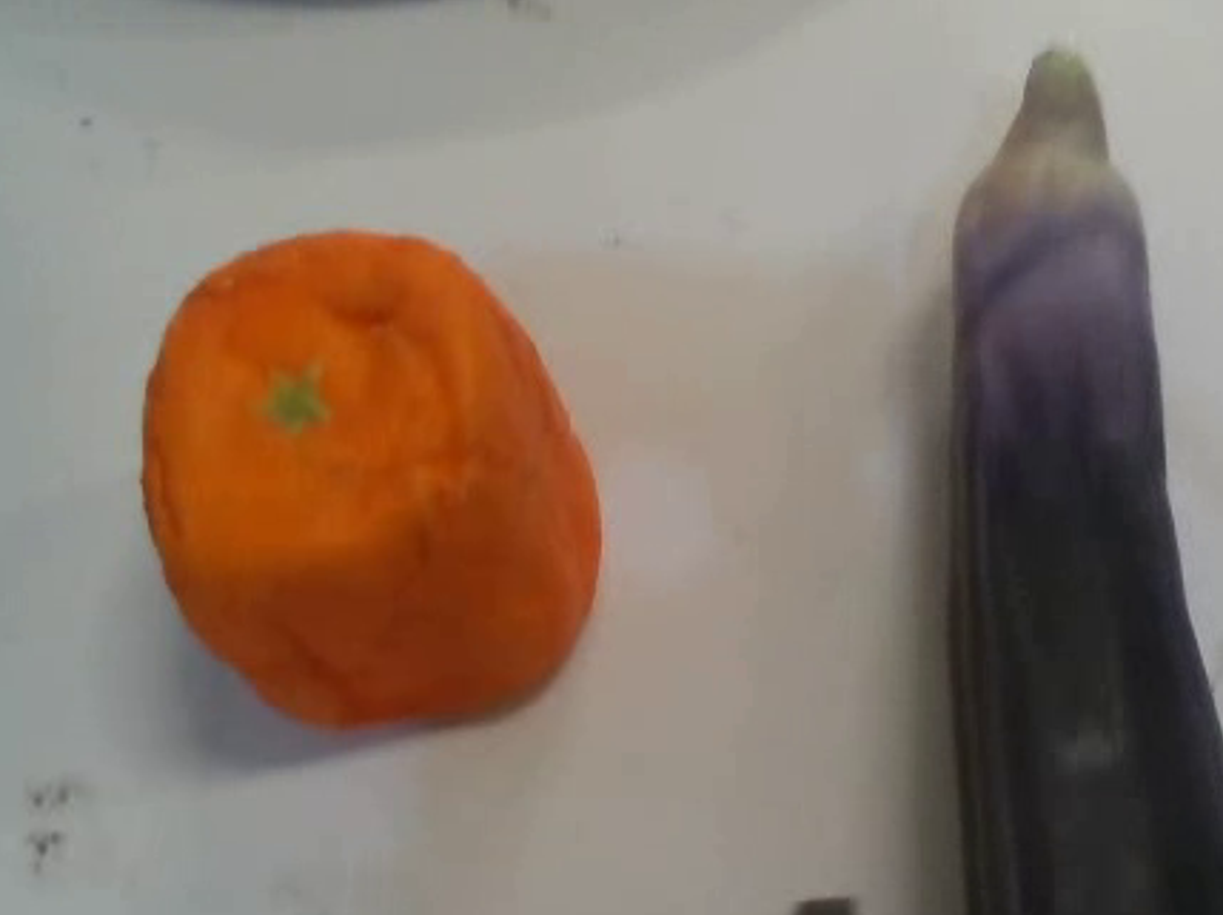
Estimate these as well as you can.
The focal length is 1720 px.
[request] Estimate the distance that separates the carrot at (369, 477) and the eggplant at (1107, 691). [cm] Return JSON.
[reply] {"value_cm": 10.2}
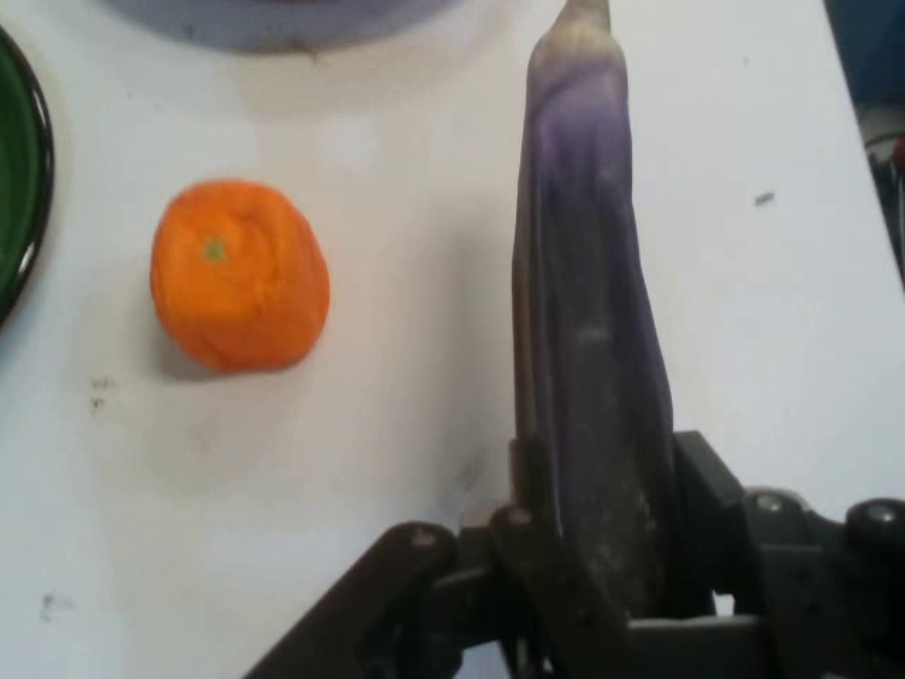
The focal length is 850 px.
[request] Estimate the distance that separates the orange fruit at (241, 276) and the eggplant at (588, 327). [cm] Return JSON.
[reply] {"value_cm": 14.3}
